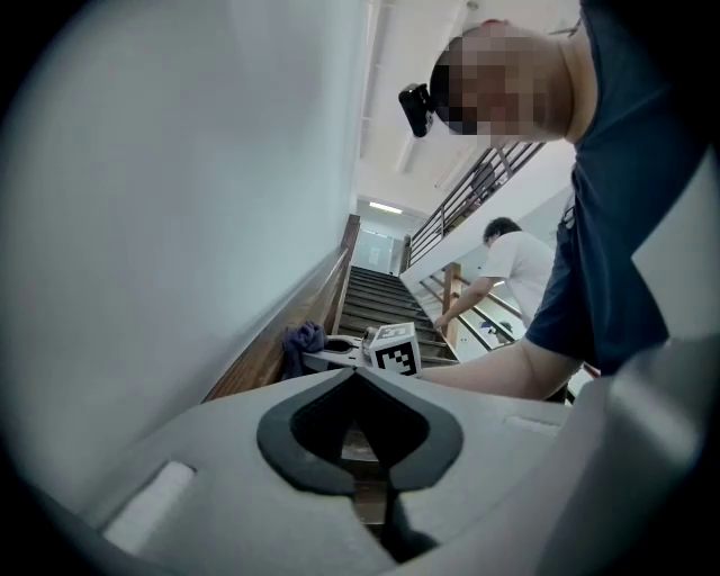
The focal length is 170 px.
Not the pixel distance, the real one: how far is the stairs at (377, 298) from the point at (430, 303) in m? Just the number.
0.90

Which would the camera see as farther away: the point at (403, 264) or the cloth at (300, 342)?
point at (403, 264)

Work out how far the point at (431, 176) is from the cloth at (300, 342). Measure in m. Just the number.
5.66

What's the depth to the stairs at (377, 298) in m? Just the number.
2.46

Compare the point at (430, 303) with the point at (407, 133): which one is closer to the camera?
point at (430, 303)

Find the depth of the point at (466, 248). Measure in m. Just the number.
1.71

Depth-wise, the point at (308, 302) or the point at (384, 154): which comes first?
point at (308, 302)

